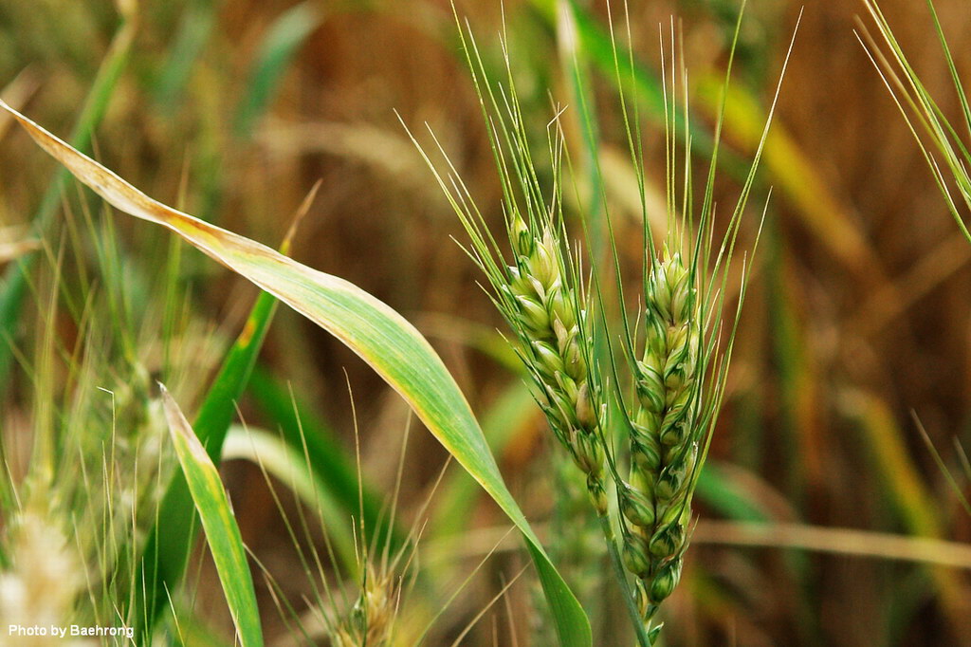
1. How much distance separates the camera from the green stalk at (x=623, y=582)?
In this image, the depth of the green stalk at (x=623, y=582) is roughly 28.4 centimeters.
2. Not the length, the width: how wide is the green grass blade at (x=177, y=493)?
The true width of the green grass blade at (x=177, y=493) is 1.2 centimeters.
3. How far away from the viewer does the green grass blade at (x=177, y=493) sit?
In this image, the depth of the green grass blade at (x=177, y=493) is roughly 35.4 centimeters.
